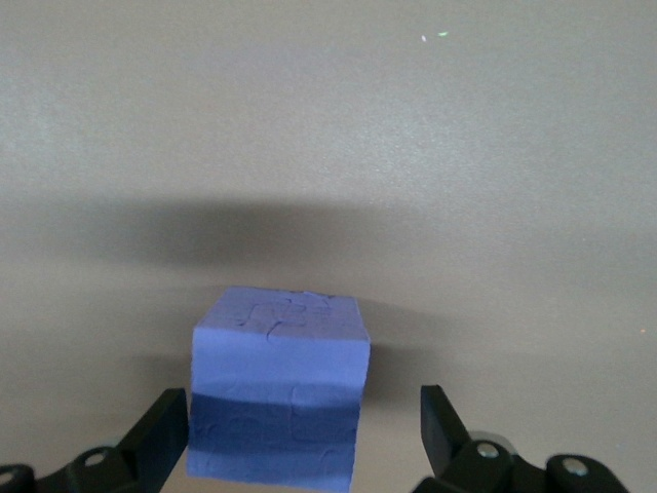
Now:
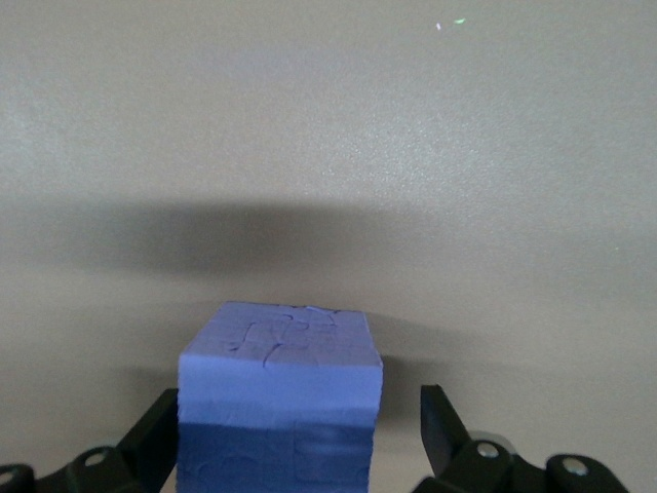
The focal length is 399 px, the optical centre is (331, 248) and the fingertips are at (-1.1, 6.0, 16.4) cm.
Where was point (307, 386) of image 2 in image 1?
[304, 357]
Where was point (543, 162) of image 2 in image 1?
[518, 162]
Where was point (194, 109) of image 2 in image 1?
[202, 112]
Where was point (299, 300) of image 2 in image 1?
[297, 286]
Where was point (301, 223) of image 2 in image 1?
[299, 216]
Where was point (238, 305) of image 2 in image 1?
[242, 289]
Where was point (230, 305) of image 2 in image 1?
[235, 289]
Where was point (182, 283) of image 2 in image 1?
[191, 271]
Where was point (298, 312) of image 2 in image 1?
[296, 296]
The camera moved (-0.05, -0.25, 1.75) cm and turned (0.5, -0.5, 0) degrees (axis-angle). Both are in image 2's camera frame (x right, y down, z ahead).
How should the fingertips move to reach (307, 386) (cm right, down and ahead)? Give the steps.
Same point in image 1: (304, 357)
Lens distortion: small
With the camera's turn undone = (304, 357) rotated by (-0.5, 0.5, 0) degrees = (307, 361)
Disparity in y = 361 - 386 = -25 px
Pixels from centre = 361 - 248 = 113 px
Depth = (focal length * move down - pixels from centre * move ahead) / disparity = (399 * (-0.25) - 113 * 1.75) / (-25) = (-99.75 - 197.75) / (-25) = -297.5 / (-25) = 11.9 cm
Right of the camera = (x - centre x) * depth / focal length = (307 - 331) * 11.9 / 399 = -0.7 cm
Down from the camera = (y - centre y) * depth / focal length = (386 - 248) * 11.9 / 399 = 4.1 cm
Offset = (right, down, depth) - fingertips = (-0.7, 4.1, 11.9) - (-1.1, 6.0, 16.4) = (0.4, -1.9, -4.5) cm
If I closed now, would that point be between the fingertips? no
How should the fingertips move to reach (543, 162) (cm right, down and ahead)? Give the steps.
Same point in image 1: (518, 162)
Lens distortion: small
With the camera's turn undone = (518, 162) rotated by (-0.5, 0.5, 0) degrees = (522, 165)
Disparity in x = 522 - 543 = -21 px
Pixels from centre = 522 - 331 = 191 px
Depth = (focal length * move right - pixels from centre * move ahead) / disparity = (399 * (-0.05) - 191 * 1.75) / (-21) = (-19.95 - 334.25) / (-21) = -354.2 / (-21) = 16.9 cm
Right of the camera = (x - centre x) * depth / focal length = (543 - 331) * 16.9 / 399 = 9.0 cm
Down from the camera = (y - centre y) * depth / focal length = (162 - 248) * 16.9 / 399 = -3.6 cm
Offset = (right, down, depth) - fingertips = (9.0, -3.6, 16.9) - (-1.1, 6.0, 16.4) = (10.1, -9.6, 0.5) cm
If I closed now, would that point be between the fingertips? no
